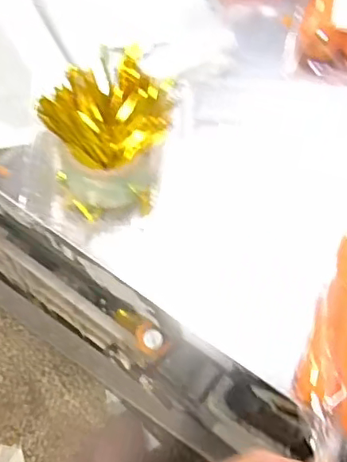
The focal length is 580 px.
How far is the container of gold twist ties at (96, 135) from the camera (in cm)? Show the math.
Edges: (106, 48), (106, 216)
True span ≈ 16.6 cm
Span in the image = 216 - 48 = 168 px
Depth = focal length × true span / span in the image = 580 × 16.6 / 168 = 57.3 cm
